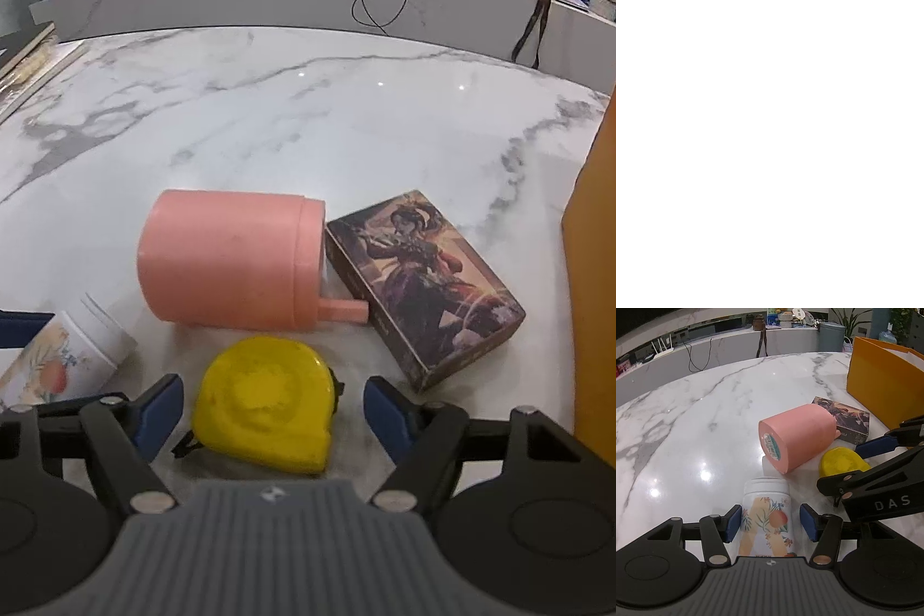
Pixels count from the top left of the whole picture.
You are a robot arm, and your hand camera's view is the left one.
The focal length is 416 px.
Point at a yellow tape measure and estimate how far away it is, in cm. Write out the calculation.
Pixel: (265, 405)
Edges: (201, 382), (332, 418)
Size in the image = √((332 − 201)² + (418 − 382)²) = 136 px
Physical size ≈ 5.1 cm
Distance from the camera = focal length × physical size / size in the image = 416 × 5.1 / 136 = 15.6 cm
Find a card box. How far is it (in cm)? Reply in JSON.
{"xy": [425, 283], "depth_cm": 16.7}
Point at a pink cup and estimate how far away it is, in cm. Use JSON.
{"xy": [227, 267], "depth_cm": 15.2}
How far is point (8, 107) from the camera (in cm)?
37.8
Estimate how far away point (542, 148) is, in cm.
25.4
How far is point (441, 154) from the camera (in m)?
0.254
